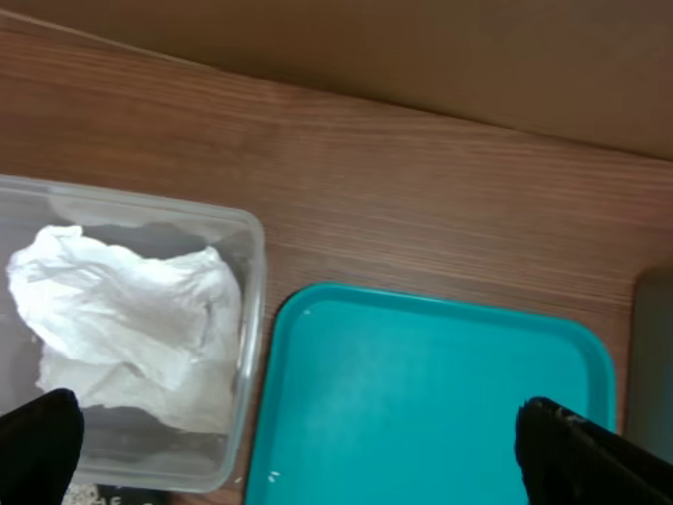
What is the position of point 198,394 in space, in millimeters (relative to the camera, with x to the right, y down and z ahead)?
(-114, 118, 368)

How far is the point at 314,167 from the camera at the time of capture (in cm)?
44.3

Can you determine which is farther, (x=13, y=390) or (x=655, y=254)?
(x=655, y=254)

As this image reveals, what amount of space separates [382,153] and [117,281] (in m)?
0.272

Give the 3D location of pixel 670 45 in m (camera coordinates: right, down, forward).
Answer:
(0.235, -0.146, 0.338)

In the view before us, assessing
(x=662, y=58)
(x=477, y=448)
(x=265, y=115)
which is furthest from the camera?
(x=265, y=115)

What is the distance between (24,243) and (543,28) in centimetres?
45.2

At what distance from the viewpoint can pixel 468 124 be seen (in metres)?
0.474

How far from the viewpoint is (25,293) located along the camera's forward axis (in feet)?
1.076

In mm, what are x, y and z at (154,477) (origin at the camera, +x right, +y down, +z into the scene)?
(-115, 142, 278)

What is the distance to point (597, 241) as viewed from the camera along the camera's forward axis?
0.467m

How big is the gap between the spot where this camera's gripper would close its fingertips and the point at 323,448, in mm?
320

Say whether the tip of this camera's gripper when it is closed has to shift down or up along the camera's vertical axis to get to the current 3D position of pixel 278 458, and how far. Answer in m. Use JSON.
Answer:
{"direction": "down", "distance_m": 0.139}

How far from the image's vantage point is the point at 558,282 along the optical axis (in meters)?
0.451

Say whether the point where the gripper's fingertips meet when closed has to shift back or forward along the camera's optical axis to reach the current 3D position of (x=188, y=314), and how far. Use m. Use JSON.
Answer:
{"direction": "forward", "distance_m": 0.264}

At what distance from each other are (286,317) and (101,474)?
0.183 metres

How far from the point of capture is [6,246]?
379 millimetres

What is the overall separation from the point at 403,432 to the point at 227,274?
20.4 cm

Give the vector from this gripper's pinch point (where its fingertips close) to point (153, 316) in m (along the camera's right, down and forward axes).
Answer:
(-0.136, 0.016, 0.255)

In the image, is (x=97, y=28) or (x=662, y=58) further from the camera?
(x=97, y=28)

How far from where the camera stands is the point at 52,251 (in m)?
0.352

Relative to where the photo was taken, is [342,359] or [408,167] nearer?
[342,359]

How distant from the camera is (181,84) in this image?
1.450 ft

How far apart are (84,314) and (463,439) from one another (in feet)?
1.084

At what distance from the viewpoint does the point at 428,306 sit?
1.371 ft

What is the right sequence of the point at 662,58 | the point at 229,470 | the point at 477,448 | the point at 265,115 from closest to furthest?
1. the point at 229,470
2. the point at 662,58
3. the point at 477,448
4. the point at 265,115

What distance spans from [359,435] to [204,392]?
13.8 cm
